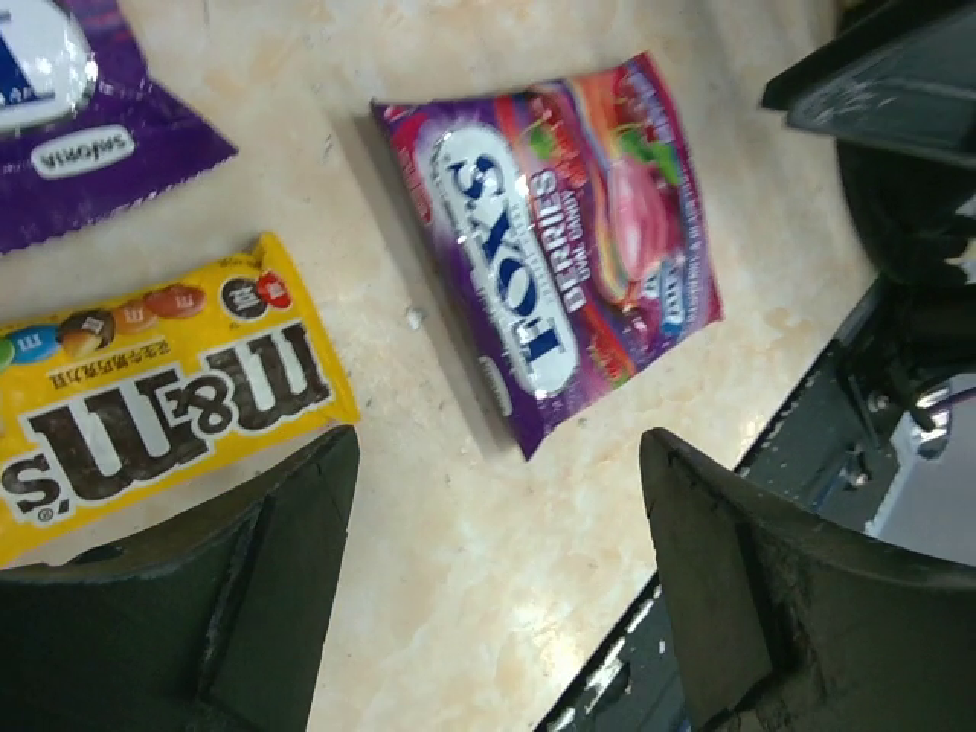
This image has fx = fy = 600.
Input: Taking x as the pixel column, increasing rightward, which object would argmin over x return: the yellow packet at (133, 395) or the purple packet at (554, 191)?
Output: the yellow packet
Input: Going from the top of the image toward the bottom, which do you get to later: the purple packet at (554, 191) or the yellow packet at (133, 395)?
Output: the yellow packet
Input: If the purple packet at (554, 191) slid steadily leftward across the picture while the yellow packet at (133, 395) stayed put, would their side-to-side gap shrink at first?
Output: yes
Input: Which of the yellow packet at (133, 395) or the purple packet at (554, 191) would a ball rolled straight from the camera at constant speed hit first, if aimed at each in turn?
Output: the yellow packet
